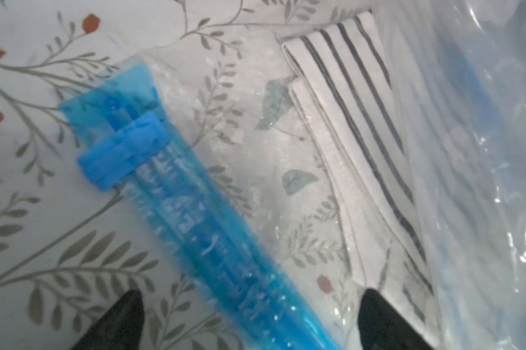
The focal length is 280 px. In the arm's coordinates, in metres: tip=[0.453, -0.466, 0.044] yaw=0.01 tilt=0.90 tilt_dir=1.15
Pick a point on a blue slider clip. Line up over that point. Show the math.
Blue slider clip: pixel (124, 149)
Going straight down, the gripper lands at: (226, 296)
Gap right in the picture ~ -0.044 m
Gap up in the picture ~ 0.048 m
Picture right, in the arm's axes = (cos(yaw), sin(yaw)) = (cos(0.01), sin(0.01)) = (1.000, 0.010)
Picture up, in the arm's axes = (-sin(yaw), cos(yaw)) = (-0.010, 1.000)
Move = gap right * picture right + gap up * picture up = -0.044 * (1.000, 0.010) + 0.048 * (-0.010, 1.000) = (-0.044, 0.048) m
Goal = tip + move = (0.453, -0.466) + (-0.044, 0.048) = (0.409, -0.418) m
Distance to move = sqrt((-0.044)**2 + 0.048**2) = 0.065 m
Lined up to begin with (within 0.02 m)? 0.065 >= 0.02, so no
